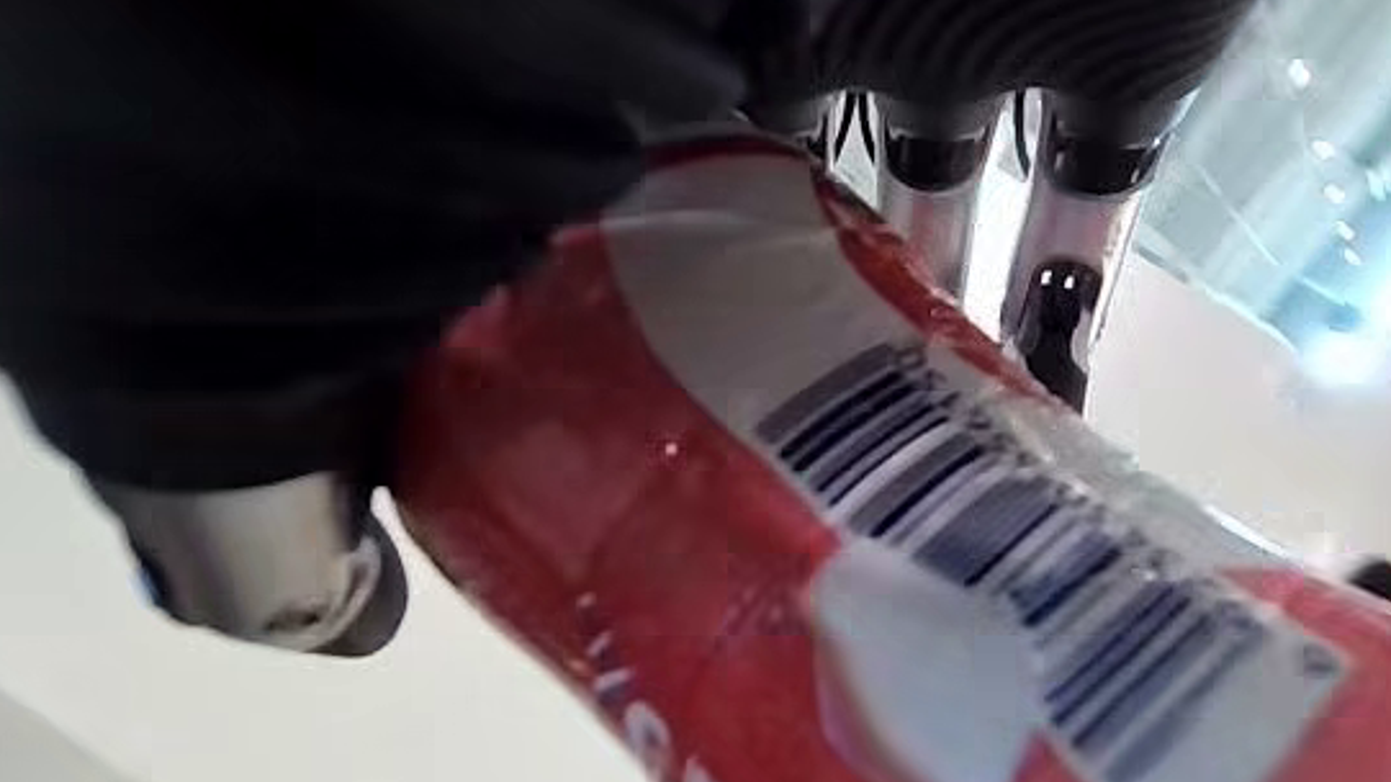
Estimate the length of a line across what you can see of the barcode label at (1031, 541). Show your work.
Actual span ≈ 5.0 cm
Edge pixels: (850, 361), (1267, 777)
Span in the image = sqrt((1267 - 850)^2 + (777 - 361)^2) = 589 px
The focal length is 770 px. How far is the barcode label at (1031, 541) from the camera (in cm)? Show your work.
Depth = focal length * actual span / span in the image = 770 * 5.0 / 589 = 6.5 cm
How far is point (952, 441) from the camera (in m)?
0.076
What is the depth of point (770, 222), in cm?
8.7
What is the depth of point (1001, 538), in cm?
7.1
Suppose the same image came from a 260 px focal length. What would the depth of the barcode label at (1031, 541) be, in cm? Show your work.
Depth = focal length * actual span / span in the image = 260 * 5.0 / 589 = 2.2 cm
